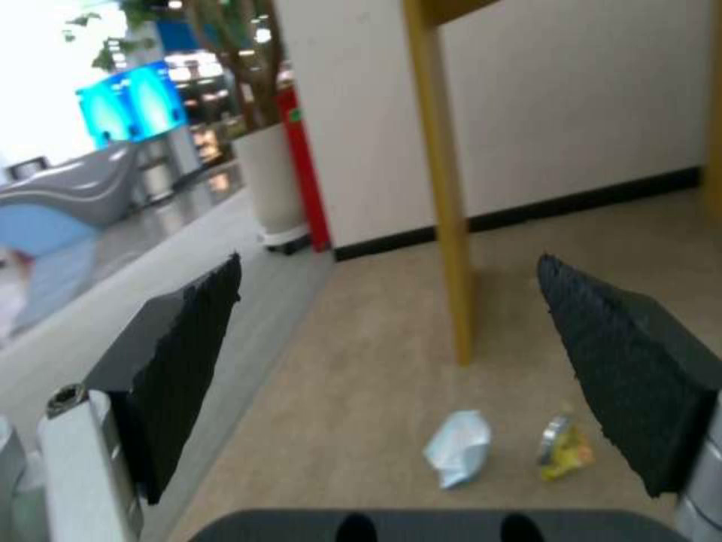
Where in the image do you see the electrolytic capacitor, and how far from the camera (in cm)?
I can't tell, because I don't see any electrolytic capacitor.

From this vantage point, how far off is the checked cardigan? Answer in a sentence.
No checked cardigan in view, so I can't say.

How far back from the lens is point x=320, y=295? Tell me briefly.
Approximately 134.4 cm.

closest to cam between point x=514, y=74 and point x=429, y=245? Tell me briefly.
Point x=514, y=74, by the look of it.

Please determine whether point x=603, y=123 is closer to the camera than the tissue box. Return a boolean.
I can't see the tissue box here.

